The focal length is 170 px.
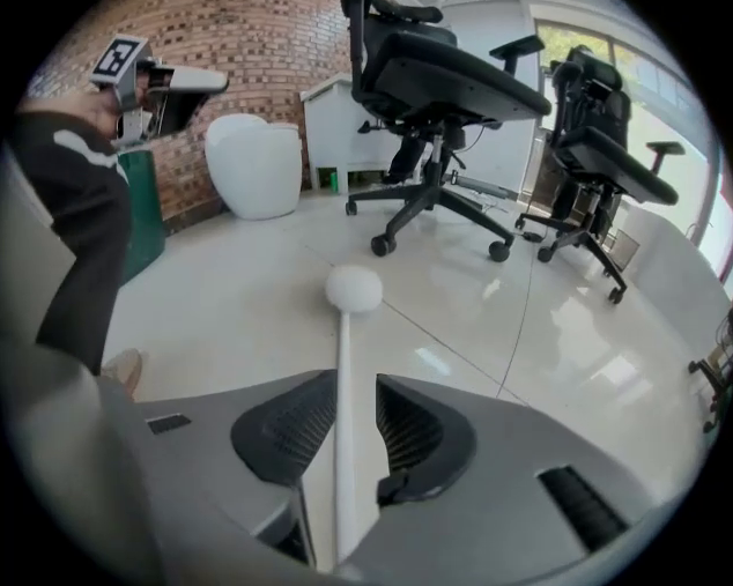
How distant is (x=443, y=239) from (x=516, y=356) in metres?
0.446

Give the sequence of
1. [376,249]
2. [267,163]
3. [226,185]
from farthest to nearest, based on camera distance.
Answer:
[226,185] → [267,163] → [376,249]

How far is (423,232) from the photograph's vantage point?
609 millimetres

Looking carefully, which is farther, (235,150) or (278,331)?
(235,150)

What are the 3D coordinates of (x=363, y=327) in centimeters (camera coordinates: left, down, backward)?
(0.5, 5.7, -28.1)

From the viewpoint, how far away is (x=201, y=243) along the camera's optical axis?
611 mm

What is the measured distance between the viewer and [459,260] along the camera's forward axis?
1.523 feet

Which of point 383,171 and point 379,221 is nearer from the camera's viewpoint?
point 379,221

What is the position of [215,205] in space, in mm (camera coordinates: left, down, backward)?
(1078, -621, -915)

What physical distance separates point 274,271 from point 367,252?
0.257 metres

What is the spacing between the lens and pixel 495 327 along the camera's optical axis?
0.927 ft

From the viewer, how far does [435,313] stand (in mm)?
310

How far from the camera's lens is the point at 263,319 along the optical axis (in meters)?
0.289

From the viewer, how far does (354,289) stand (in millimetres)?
274

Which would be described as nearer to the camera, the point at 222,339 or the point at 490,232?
the point at 222,339

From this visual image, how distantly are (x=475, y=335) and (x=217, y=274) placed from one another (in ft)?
2.138

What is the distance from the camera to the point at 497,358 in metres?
0.234

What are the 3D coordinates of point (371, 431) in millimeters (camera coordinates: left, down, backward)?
(-7, 155, -167)

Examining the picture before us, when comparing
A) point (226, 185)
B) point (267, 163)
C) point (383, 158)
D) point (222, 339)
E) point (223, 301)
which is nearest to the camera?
point (222, 339)

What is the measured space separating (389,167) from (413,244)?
1.144m

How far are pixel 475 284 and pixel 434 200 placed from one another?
35.3cm

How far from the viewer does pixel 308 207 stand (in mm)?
892

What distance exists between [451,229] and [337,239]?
464 mm
